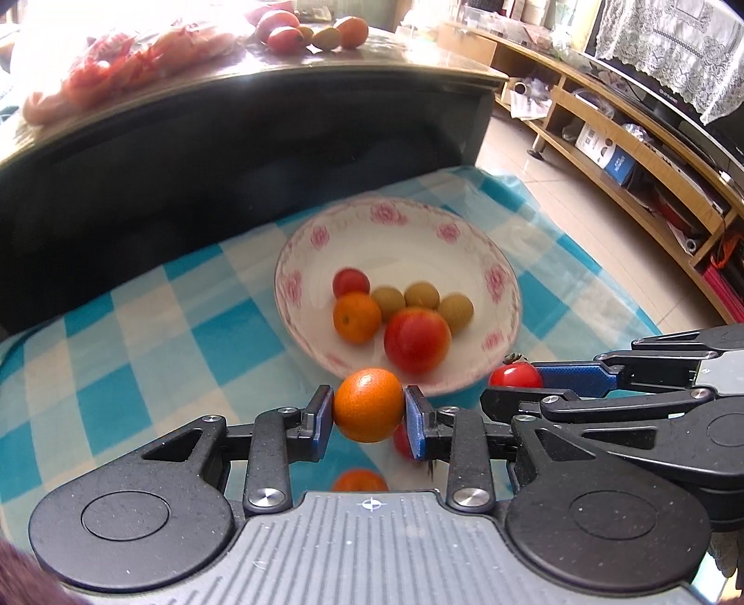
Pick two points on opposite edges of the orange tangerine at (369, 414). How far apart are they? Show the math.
Actual size ≈ 3.0 cm
Edge pixels: (369, 368), (369, 443)
Size in the image = 443 - 368 = 75 px
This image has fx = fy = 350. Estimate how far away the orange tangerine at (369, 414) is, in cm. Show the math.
Distance = focal length · actual size / size in the image = 350 · 3.0 / 75 = 14.0 cm
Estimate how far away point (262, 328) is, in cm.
23.1
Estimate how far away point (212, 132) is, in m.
0.204
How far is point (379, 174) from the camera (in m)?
0.320
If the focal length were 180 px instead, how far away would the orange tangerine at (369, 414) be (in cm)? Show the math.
Distance = focal length · actual size / size in the image = 180 · 3.0 / 75 = 7.2 cm
